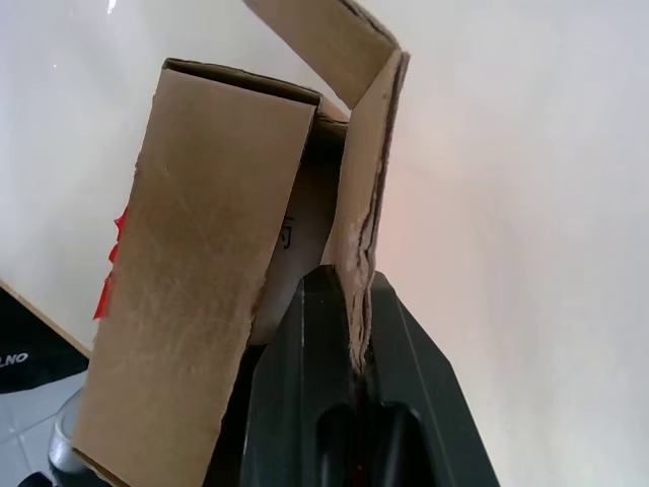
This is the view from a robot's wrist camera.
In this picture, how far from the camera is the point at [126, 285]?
0.102 metres
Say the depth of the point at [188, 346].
0.095 metres
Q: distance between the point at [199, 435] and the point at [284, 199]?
0.060 metres
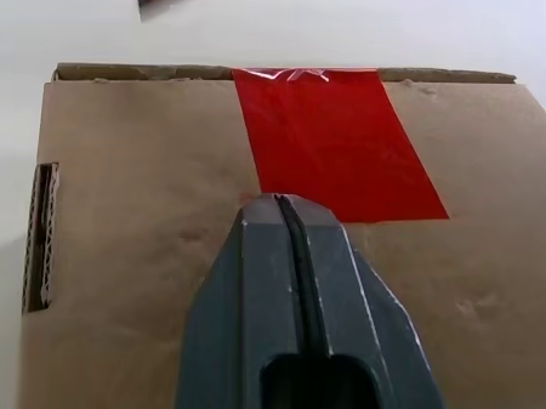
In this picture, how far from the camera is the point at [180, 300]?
0.089 metres
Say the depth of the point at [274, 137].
0.120 metres
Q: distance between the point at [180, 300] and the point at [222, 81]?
0.065 metres
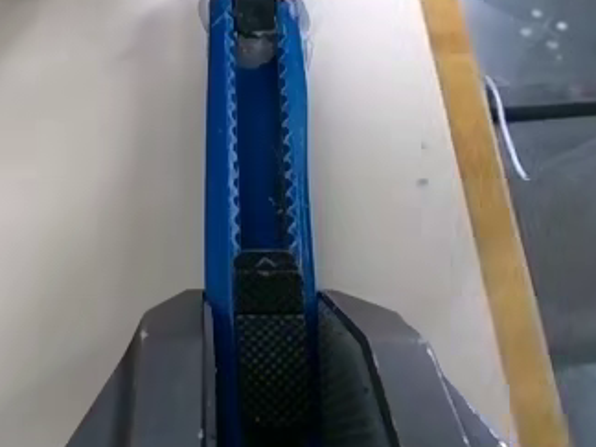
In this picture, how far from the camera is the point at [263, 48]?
0.115 metres
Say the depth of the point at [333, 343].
0.084 metres
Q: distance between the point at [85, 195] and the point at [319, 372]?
0.049 metres
